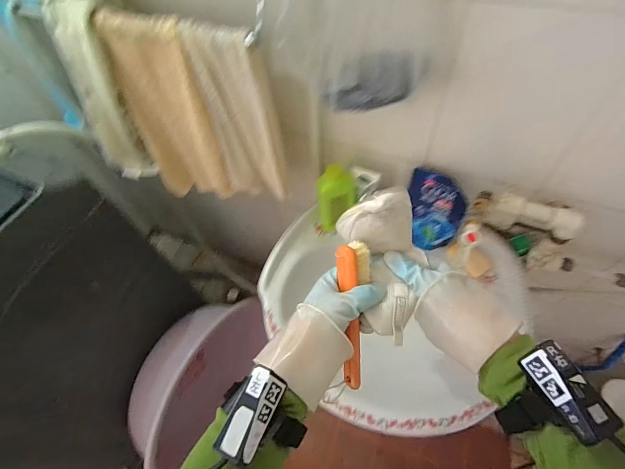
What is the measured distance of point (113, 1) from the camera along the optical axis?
22.09 inches

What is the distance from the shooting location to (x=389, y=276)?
401mm

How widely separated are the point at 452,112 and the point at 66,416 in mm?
1242

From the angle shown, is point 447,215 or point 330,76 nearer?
point 330,76

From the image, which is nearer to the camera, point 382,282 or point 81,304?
point 382,282

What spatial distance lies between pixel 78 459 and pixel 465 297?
4.088ft

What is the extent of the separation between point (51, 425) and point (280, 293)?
2.596 ft

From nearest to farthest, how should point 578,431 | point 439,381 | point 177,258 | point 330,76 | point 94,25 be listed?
1. point 578,431
2. point 330,76
3. point 94,25
4. point 439,381
5. point 177,258

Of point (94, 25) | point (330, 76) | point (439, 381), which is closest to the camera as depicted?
point (330, 76)

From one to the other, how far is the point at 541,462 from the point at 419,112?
18.41 inches

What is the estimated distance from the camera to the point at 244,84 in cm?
48.5

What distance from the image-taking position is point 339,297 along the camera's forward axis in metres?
0.373

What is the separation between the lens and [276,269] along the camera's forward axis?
728 millimetres

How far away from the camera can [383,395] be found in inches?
35.53

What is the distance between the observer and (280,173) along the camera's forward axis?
2.099ft

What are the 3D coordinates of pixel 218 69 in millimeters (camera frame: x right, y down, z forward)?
(-135, -241, 479)

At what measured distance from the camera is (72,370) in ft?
3.136

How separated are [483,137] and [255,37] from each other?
1.290 feet

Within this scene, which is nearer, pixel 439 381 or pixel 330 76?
pixel 330 76

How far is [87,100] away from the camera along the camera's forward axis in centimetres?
64.8

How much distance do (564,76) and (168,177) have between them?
2.395 feet

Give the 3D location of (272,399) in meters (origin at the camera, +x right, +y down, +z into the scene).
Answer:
(-0.034, 0.140, 0.298)

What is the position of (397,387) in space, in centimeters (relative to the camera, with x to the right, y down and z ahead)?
(22.3, 39.1, 89.5)
